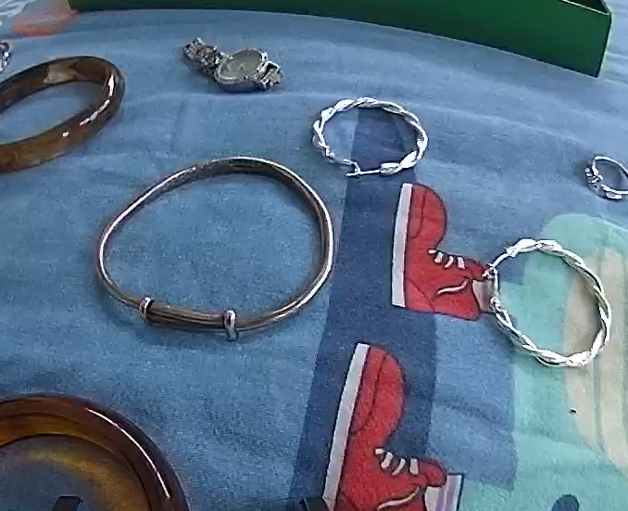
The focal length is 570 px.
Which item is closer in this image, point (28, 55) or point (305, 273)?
point (305, 273)

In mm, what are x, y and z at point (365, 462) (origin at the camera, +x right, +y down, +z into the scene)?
(12, 45, 120)

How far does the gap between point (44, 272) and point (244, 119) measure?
0.301 feet

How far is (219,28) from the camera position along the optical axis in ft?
0.888

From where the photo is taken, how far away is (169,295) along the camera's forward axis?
0.501 feet

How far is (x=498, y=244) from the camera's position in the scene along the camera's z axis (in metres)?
0.167

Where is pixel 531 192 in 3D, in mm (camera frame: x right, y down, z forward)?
(74, -23, 184)

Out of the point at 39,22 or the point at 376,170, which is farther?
the point at 39,22

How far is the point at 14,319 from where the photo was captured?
0.149 meters

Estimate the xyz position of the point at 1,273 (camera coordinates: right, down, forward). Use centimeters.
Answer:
(-9.8, 0.3, 16.2)

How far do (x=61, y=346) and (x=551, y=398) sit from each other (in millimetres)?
130

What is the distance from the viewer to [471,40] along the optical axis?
26.7 cm

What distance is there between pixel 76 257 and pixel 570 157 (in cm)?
17.8

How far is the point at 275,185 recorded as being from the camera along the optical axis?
18.2 centimetres

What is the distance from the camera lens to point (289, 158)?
191 millimetres

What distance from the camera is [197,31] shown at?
0.879ft

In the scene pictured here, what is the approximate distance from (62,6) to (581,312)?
0.337 metres

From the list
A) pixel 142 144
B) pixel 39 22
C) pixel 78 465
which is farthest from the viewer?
pixel 39 22

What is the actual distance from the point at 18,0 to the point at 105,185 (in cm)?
26.8

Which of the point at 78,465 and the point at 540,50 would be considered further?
the point at 540,50

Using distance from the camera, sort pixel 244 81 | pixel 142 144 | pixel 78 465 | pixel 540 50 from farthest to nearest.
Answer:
pixel 540 50 > pixel 244 81 > pixel 142 144 > pixel 78 465

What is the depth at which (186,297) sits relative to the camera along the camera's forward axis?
0.152 meters
